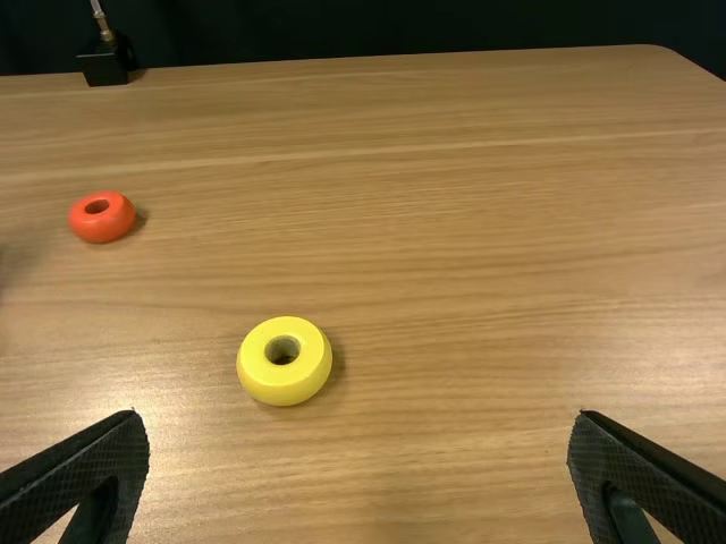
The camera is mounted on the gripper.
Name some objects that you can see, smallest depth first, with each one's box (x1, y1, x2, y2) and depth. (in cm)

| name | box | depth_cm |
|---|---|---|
| yellow ring | [236, 316, 332, 406] | 23.4 |
| red ring | [68, 192, 136, 243] | 30.6 |
| black metal clamp | [77, 0, 136, 86] | 49.8 |

